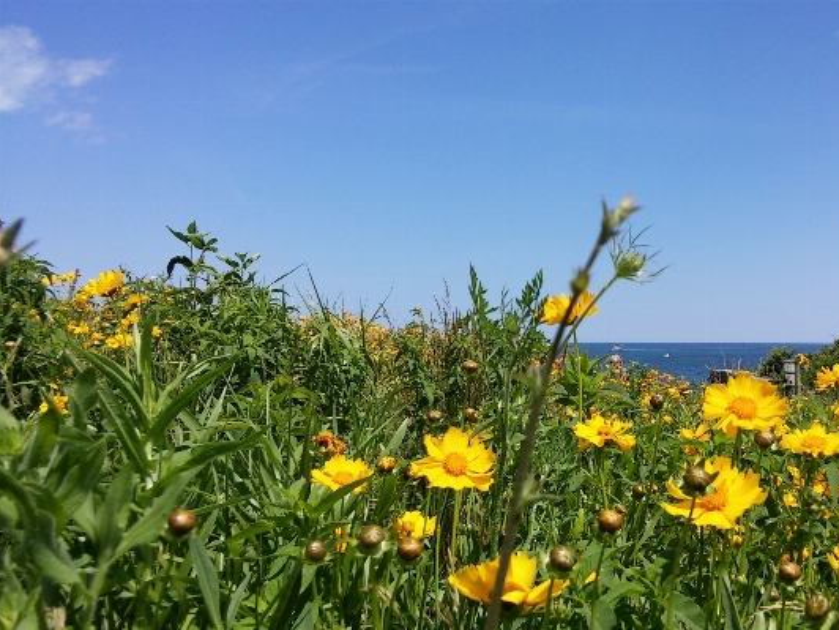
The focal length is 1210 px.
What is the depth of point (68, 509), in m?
0.610
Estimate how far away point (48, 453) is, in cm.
61.2
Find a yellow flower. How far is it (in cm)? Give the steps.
Pixel: (513, 583)
Edge pixels: (450, 578), (565, 588)
Apparent size = sqrt((565 - 450)^2 + (588 - 578)^2) = 115 px
Actual size ≈ 5.9 cm
Distance = focal length * actual size / apparent size = 1210 * 5.9 / 115 = 62.1 cm
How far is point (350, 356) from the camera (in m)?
0.682
